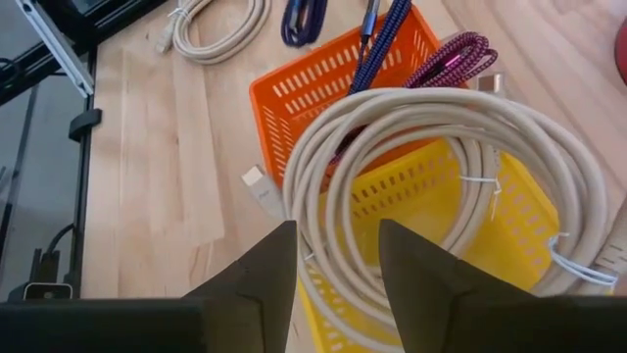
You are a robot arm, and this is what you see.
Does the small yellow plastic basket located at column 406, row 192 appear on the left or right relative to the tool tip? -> right
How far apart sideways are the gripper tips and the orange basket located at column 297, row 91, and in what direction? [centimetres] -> left 2.4 cm
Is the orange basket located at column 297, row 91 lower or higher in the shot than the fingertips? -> higher
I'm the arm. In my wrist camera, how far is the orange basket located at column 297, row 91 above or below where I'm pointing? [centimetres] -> up 2.8 cm
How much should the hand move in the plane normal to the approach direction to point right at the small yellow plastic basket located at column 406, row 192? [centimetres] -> right 6.0 cm, down 3.7 cm
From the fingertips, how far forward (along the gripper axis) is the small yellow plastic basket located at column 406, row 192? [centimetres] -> 12.3 cm
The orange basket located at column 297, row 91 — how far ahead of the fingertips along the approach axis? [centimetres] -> 20.8 cm
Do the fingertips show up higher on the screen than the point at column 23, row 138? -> no
